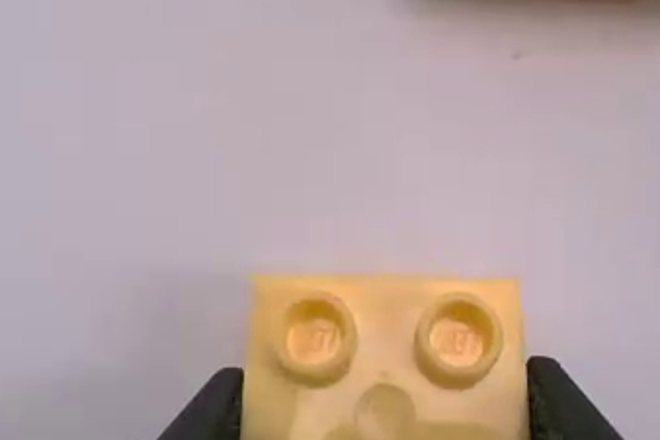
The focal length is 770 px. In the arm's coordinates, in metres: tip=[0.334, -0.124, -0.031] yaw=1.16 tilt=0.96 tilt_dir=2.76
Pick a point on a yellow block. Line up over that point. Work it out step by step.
Yellow block: pixel (383, 439)
Going straight down, the gripper lands at: (385, 407)
Gap right in the image ≈ 0.001 m
Gap up in the image ≈ -0.005 m
Image right, in the arm's axes = (cos(yaw), sin(yaw)) = (cos(1.16), sin(1.16)) = (0.399, 0.917)
Image up, in the arm's axes = (-sin(yaw), cos(yaw)) = (-0.917, 0.399)
Move = gap right × image right + gap up × image up = 0.001 × (0.399, 0.917) + (-0.005) × (-0.917, 0.399) = (0.005, -0.001) m
New position = tip + move = (0.334, -0.124) + (0.005, -0.001) = (0.339, -0.125) m
Distance to move = √(0.005² + (-0.001)²) = 0.005 m
Lined up before the move (within 0.02 m)? 0.005 < 0.02, so yes
